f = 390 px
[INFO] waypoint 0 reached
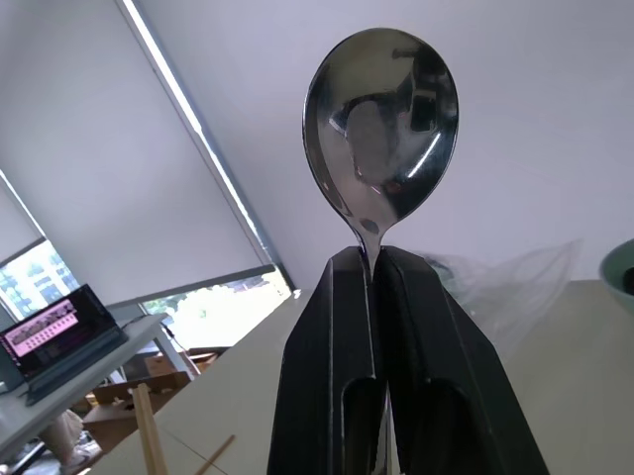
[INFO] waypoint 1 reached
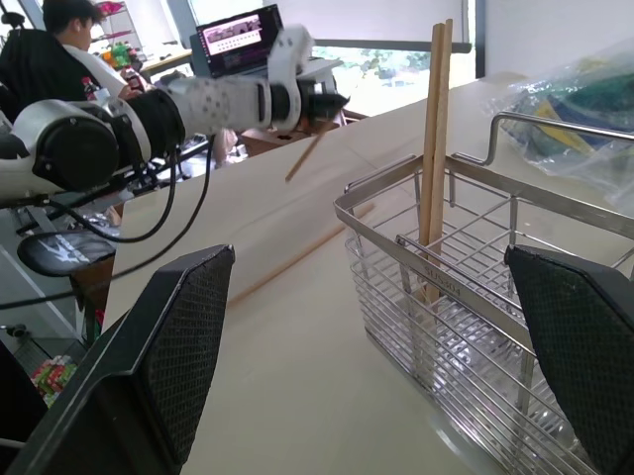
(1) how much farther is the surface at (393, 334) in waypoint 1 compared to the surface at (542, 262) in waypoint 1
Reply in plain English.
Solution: Along the optical axis, the surface at (393, 334) in waypoint 1 lies beyond the surface at (542, 262) in waypoint 1 by 0.219 meters.
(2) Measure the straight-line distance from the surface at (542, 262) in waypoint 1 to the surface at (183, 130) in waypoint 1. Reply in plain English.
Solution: distance from the surface at (542, 262) in waypoint 1 to the surface at (183, 130) in waypoint 1 is roughly 0.360 meters
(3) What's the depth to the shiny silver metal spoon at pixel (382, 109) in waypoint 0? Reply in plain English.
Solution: Measured from the camera, the shiny silver metal spoon at pixel (382, 109) in waypoint 0 is 0.105 meters away.
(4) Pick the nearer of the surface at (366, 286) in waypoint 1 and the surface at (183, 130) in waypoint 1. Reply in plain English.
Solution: Between the surface at (366, 286) in waypoint 1 and the surface at (183, 130) in waypoint 1, the one closer to the camera is the surface at (366, 286) in waypoint 1.
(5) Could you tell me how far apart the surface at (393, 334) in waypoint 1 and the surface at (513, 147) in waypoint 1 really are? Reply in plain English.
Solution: The real-world distance between the surface at (393, 334) in waypoint 1 and the surface at (513, 147) in waypoint 1 is approximately 0.357 meters.
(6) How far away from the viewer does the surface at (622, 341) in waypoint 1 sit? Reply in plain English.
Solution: From where the picture was taken, the surface at (622, 341) in waypoint 1 is about 0.063 meters away.
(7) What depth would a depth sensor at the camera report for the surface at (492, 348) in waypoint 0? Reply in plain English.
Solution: The camera's distance to the surface at (492, 348) in waypoint 0 comes out to 0.066 meters.
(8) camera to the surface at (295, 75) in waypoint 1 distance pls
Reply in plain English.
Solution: The photo places the surface at (295, 75) in waypoint 1 at a depth of 0.460 meters.
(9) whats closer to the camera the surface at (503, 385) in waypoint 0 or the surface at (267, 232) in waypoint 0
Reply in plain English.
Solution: Between the surface at (267, 232) in waypoint 0 and the surface at (503, 385) in waypoint 0, the nearer to the camera turns out to be the surface at (503, 385) in waypoint 0.
